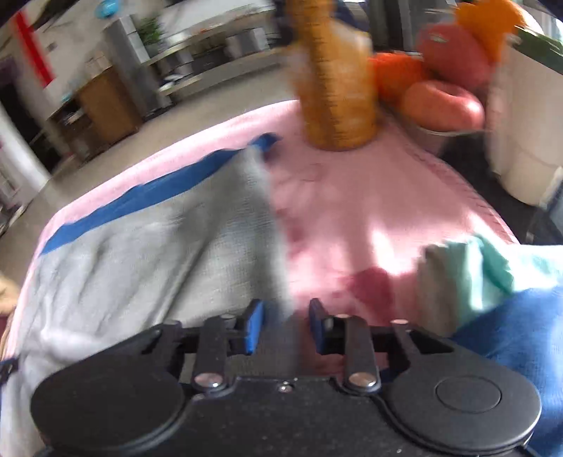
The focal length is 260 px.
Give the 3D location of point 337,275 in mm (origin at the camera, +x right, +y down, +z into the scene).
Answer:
(37, 25, 187)

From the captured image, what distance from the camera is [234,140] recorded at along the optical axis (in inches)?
13.66

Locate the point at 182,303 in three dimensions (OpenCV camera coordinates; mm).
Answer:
(-75, 45, 173)

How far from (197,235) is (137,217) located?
4.16 inches

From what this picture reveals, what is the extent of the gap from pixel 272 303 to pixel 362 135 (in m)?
0.195

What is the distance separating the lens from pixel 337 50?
0.176 meters

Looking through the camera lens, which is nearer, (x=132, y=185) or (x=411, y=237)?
(x=411, y=237)

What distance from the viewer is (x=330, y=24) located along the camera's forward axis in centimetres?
15.7

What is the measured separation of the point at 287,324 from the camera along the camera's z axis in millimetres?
152

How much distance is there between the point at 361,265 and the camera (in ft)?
0.619

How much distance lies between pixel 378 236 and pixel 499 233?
0.370 ft

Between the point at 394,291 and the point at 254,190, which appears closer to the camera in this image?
the point at 394,291

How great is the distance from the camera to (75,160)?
1711 mm

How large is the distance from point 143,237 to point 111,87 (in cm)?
205.1

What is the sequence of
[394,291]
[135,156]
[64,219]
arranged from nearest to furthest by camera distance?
1. [394,291]
2. [64,219]
3. [135,156]

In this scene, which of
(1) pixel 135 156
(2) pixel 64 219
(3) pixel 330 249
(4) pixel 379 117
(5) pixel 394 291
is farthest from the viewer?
(1) pixel 135 156

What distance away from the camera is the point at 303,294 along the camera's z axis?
0.181m

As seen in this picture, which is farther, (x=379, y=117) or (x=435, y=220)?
(x=379, y=117)

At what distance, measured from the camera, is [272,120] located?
0.358m

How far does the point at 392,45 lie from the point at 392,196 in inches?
83.09

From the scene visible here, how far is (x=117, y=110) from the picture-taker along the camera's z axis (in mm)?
1560

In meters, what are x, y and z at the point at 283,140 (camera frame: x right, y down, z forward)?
(-0.005, -0.131, 0.320)

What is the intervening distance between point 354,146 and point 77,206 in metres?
0.449
